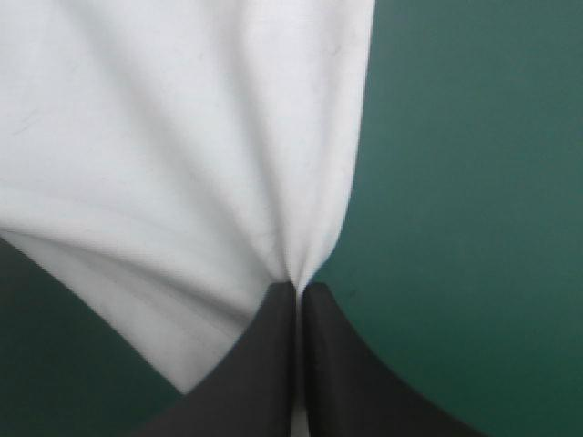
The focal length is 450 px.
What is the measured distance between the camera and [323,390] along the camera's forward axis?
0.07 m

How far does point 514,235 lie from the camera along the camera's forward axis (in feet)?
0.89

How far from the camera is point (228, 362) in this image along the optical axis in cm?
8.0

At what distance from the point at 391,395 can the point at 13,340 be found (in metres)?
0.27

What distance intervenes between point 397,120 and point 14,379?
0.27 meters

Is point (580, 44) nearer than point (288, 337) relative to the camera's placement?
No

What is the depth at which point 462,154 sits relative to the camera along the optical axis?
10.49 inches

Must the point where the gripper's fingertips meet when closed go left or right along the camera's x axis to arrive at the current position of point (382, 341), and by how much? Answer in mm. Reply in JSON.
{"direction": "right", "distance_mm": 54}

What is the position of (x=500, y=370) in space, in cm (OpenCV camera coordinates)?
(12.9, 10.6, 27.8)

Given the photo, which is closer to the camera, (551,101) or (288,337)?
(288,337)

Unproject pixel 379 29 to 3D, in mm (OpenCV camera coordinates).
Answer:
(51, -96, 259)

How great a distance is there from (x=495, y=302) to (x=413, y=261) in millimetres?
56

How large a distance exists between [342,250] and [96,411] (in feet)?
0.57

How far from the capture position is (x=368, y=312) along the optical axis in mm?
272

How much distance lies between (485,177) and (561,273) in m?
0.07

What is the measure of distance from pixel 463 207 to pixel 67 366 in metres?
0.25

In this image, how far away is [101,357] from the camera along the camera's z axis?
0.27 meters

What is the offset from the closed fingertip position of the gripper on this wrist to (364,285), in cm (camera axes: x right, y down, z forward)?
(4.3, 2.1, 14.9)

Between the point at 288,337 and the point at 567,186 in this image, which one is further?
the point at 567,186

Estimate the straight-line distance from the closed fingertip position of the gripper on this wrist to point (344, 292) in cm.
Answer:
15.4

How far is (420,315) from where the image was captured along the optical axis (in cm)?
27.3

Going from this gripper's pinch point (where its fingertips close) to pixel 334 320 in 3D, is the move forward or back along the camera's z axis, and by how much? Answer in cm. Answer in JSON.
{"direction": "back", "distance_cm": 2.6}

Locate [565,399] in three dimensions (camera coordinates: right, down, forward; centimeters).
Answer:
(17.1, 12.6, 28.1)

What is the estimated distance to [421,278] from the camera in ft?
0.89

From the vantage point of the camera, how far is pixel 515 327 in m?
0.28
